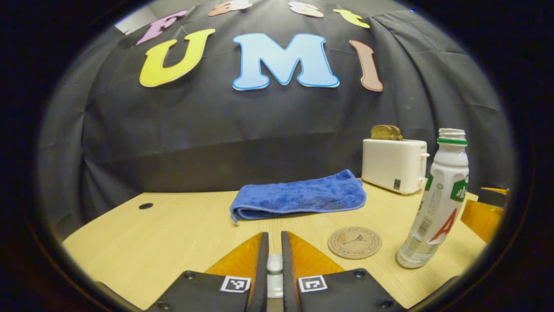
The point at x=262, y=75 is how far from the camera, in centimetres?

48.2 cm.

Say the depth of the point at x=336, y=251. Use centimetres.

18.6 cm.

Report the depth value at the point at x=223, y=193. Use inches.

20.2 in.

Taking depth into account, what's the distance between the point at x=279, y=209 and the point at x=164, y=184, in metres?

0.477 m.

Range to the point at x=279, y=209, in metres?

0.332 m.

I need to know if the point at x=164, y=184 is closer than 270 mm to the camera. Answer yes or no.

No.

